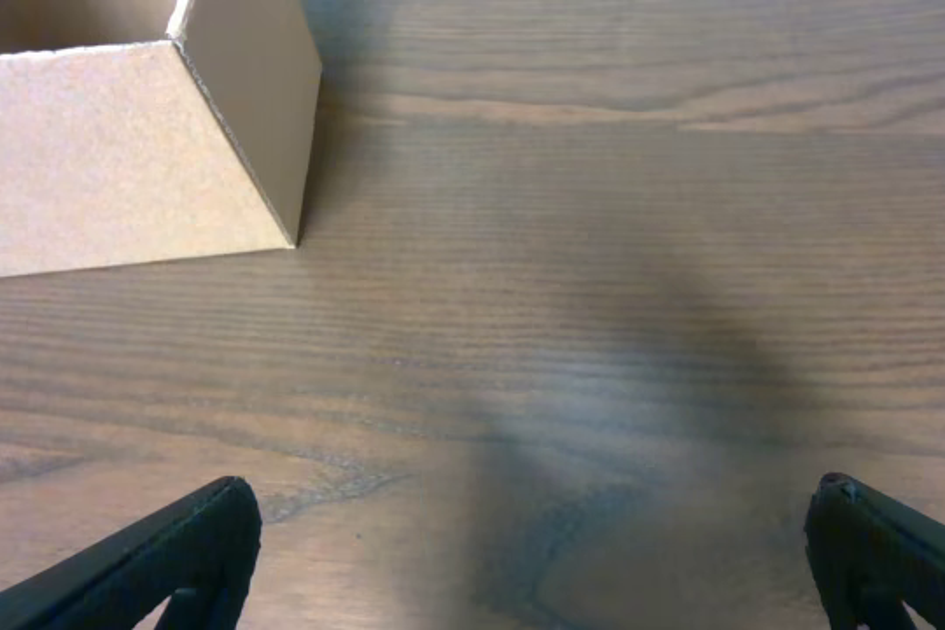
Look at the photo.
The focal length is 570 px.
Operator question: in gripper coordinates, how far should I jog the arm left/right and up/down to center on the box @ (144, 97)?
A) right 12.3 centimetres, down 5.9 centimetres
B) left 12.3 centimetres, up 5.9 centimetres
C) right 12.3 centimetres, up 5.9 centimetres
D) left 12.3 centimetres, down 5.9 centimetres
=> B
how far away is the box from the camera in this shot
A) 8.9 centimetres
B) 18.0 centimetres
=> B
